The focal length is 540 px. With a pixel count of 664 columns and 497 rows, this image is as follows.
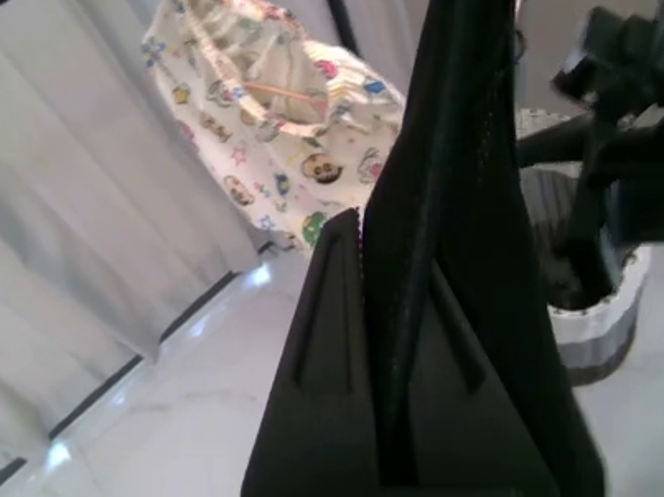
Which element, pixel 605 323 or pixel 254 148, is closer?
pixel 254 148

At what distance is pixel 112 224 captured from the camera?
1.43m

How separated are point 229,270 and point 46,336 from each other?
555 millimetres

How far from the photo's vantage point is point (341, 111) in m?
0.61

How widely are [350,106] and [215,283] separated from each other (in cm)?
121.0

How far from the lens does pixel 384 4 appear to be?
162.4 centimetres

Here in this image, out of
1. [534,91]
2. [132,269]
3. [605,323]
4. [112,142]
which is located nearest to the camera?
[605,323]

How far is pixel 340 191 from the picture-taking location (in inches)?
27.96

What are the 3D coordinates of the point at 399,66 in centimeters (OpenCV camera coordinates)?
(22.5, -60.2, 177.4)

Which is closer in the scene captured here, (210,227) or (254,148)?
(254,148)

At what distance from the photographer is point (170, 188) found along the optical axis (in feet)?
4.92

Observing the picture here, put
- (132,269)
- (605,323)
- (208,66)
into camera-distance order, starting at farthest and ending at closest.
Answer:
(132,269)
(605,323)
(208,66)

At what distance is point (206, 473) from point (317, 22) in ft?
4.09

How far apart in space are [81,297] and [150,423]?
1.299 feet

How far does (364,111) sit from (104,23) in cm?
87.0

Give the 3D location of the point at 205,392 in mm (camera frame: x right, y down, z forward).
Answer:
(-351, 402, 1488)

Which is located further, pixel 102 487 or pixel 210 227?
pixel 210 227

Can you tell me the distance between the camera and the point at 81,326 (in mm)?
1489

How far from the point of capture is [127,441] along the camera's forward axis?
1.45 meters

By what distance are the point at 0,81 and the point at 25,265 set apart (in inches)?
17.77

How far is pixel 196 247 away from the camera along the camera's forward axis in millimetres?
1639

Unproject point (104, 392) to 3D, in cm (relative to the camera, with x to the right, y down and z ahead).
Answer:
(-67.1, 42.7, 157.2)

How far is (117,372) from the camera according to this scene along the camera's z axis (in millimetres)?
1591
